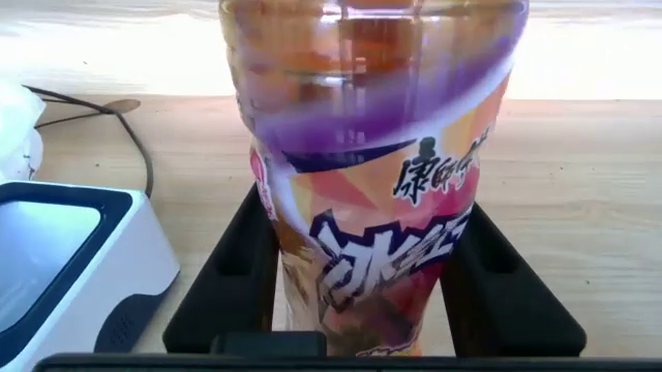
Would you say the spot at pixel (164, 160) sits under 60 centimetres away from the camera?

yes

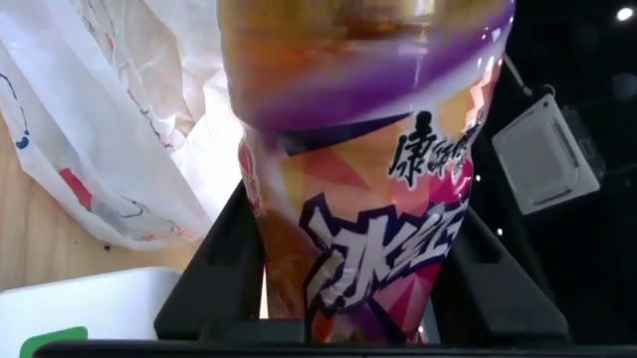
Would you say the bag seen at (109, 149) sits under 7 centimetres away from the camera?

no

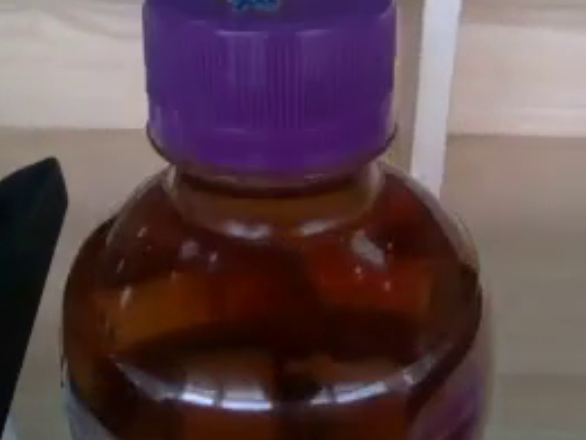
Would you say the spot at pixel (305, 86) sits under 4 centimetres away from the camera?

no

